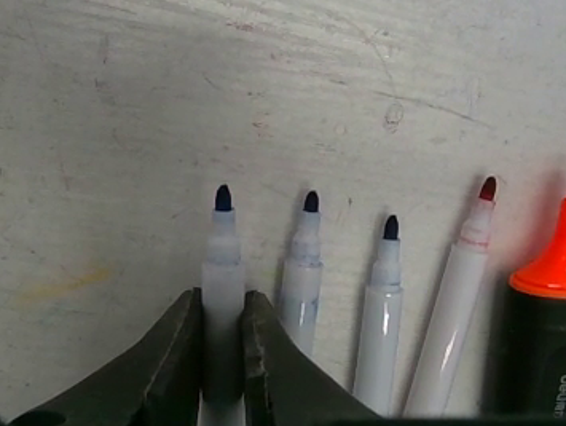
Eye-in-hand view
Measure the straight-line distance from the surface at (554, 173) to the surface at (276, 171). ~2.7 inches
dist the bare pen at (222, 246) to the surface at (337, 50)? ~2.0 inches
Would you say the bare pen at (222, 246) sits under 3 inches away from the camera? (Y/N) N
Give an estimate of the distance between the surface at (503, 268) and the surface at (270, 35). ~3.2 inches
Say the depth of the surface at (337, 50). ~5.6 inches
